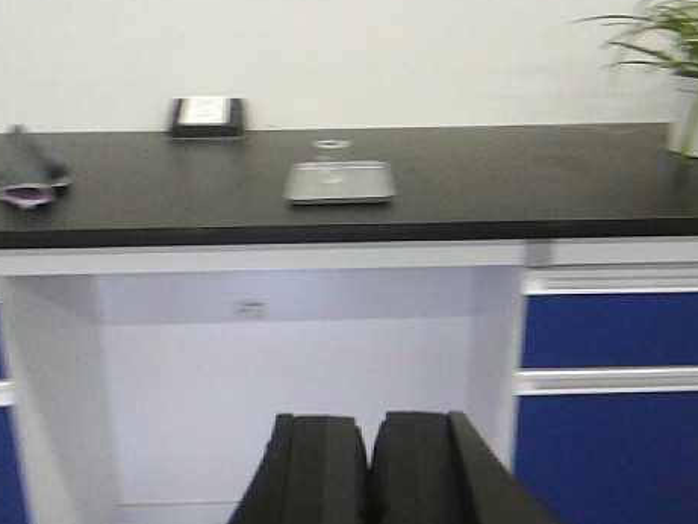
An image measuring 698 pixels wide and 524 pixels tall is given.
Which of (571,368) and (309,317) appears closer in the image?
(571,368)

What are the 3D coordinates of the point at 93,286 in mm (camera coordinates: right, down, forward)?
(-457, 45, 1353)

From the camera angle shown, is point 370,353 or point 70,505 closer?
point 70,505

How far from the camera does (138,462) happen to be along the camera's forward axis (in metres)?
1.477

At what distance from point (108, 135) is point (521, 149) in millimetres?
852

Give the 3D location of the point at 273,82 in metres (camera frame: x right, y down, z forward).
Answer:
(-0.162, -0.384, 1.611)

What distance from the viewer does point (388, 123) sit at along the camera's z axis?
64.39 inches

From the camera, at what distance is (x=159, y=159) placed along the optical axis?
1.340 metres

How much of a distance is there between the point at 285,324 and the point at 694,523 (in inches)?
29.14

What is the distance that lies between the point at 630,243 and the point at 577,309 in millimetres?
111

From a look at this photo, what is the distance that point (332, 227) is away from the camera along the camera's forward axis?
3.064 ft

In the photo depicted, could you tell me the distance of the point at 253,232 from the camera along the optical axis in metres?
0.936

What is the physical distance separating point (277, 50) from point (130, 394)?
2.502 ft

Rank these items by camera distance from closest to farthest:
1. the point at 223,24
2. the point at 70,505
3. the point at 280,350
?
the point at 70,505 → the point at 280,350 → the point at 223,24

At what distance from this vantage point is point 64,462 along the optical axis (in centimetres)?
122.6

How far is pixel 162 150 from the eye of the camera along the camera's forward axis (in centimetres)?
141.8

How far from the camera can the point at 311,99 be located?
5.319 ft

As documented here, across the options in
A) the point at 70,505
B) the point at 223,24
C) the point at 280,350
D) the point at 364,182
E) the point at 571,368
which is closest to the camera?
the point at 571,368

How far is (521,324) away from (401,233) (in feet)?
0.705

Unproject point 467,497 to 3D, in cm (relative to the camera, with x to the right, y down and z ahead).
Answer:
(1.4, 2.9, 9.2)

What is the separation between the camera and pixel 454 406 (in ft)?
4.729

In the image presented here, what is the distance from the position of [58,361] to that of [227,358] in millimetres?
314

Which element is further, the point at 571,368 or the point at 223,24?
the point at 223,24
